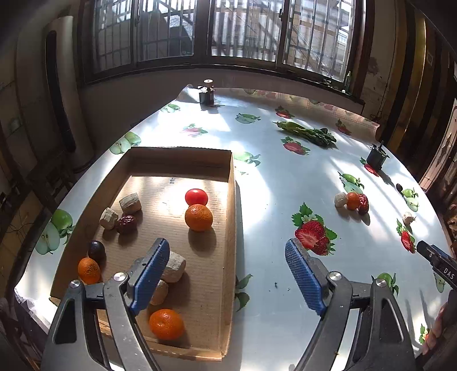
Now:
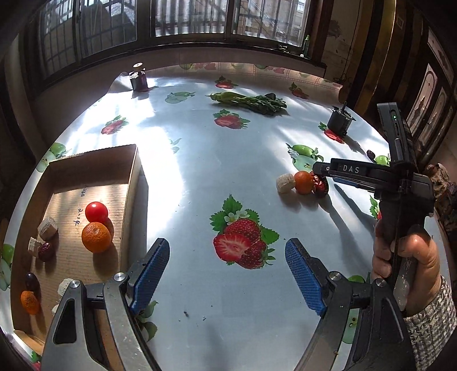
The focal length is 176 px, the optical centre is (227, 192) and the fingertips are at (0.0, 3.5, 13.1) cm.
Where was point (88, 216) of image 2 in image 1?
[189, 199]
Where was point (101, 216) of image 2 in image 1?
[203, 201]
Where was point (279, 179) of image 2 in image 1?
[338, 196]
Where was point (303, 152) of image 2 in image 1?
[350, 180]
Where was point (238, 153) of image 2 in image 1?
[305, 173]
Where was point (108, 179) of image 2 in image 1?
[198, 173]
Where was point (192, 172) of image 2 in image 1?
[274, 182]
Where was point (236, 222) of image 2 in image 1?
[309, 222]
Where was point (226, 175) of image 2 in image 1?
[298, 188]
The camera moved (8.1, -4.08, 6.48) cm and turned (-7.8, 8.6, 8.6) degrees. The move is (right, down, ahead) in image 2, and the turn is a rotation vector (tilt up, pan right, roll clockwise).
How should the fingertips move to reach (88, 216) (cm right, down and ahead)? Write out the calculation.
In image 1: (189, 199)
Lens distortion: too large to triangulate
Estimated depth ≈ 16.1 cm
Right of the camera ≈ -16.7 cm
Down from the camera ≈ 2.9 cm
From the fingertips = (right, down, depth) − fingertips = (-16.7, 2.9, 16.1) − (0.0, 3.5, 13.1) = (-16.7, -0.6, 3.0) cm
Would the fingertips close on that exact spot? no
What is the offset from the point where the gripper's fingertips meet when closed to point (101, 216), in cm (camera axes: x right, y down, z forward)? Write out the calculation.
In image 1: (203, 201)
Lens distortion: too large to triangulate
Estimated depth ≈ 16.8 cm
Right of the camera ≈ -15.0 cm
Down from the camera ≈ 2.9 cm
From the fingertips = (right, down, depth) − fingertips = (-15.0, 2.9, 16.8) − (0.0, 3.5, 13.1) = (-15.0, -0.6, 3.7) cm
Would the fingertips close on that exact spot? no
